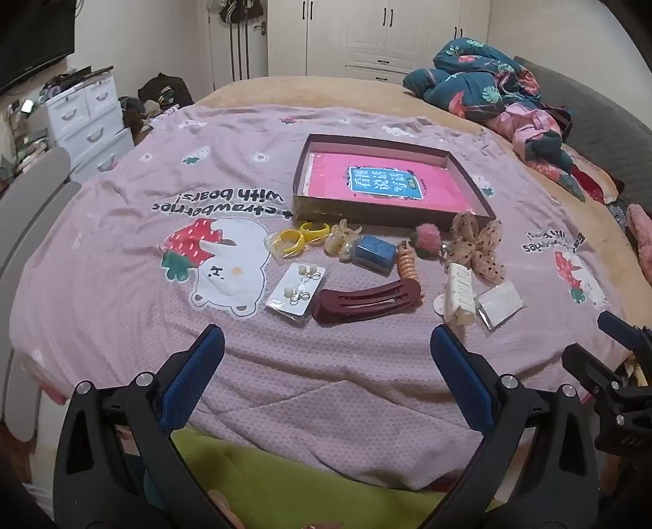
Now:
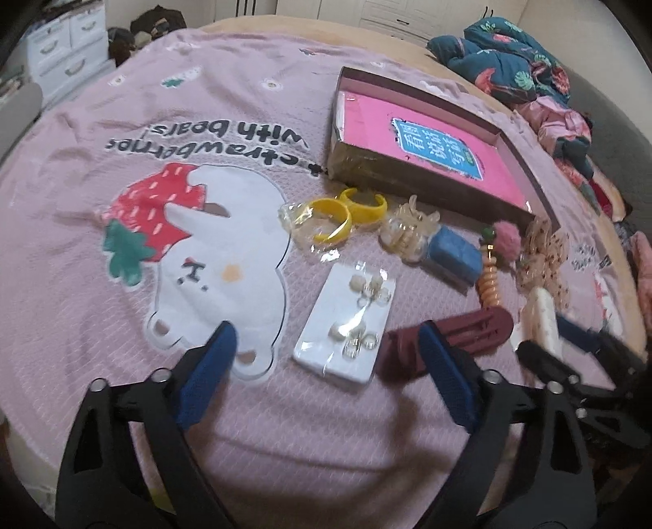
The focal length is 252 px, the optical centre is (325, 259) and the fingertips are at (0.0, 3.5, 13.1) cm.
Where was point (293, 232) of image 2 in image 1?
[271, 250]
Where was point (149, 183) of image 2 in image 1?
[187, 230]
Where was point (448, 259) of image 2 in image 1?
[368, 254]
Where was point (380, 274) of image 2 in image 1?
[317, 266]
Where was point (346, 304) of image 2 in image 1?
[296, 281]
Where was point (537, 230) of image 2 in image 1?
[458, 224]
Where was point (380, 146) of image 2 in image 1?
[333, 192]
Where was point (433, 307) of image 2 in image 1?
[357, 283]
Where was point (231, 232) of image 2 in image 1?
[236, 252]
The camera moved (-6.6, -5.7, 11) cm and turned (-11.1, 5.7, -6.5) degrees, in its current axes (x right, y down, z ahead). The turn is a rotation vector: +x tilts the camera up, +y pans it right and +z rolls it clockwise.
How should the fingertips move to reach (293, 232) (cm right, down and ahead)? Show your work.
Match in image 1: (271, 250)
Lens distortion: small
Corrected for the turn = (271, 250) rotated by (11.1, -5.7, 6.5) degrees = (246, 191)
Disparity in x = 246 - 293 = -47 px
Pixels from centre = 246 - 325 = -79 px
Depth = (focal length * move right - pixels from centre * move ahead) / disparity = (252 * (-6.6) - (-79) * 11) / (-47) = (-1663.2 - (-869)) / (-47) = -794.2 / (-47) = 16.9 cm
Right of the camera = (x - centre x) * depth / focal length = (293 - 325) * 16.9 / 252 = -2.1 cm
Down from the camera = (y - centre y) * depth / focal length = (232 - 259) * 16.9 / 252 = -1.8 cm
From the fingertips = (right, down, depth) - fingertips = (-2.1, -1.8, 16.9) - (0.0, 3.5, 13.1) = (-2.1, -5.3, 3.8) cm
Between the fingers? no
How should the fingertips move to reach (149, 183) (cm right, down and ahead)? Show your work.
Match in image 1: (187, 230)
Lens distortion: too large to triangulate
Estimated depth: about 15.8 cm
Right of the camera: about -14.0 cm
Down from the camera: about -6.1 cm
From the fingertips = (right, down, depth) - fingertips = (-14.0, -6.1, 15.8) - (0.0, 3.5, 13.1) = (-14.0, -9.6, 2.7) cm
Between the fingers? no
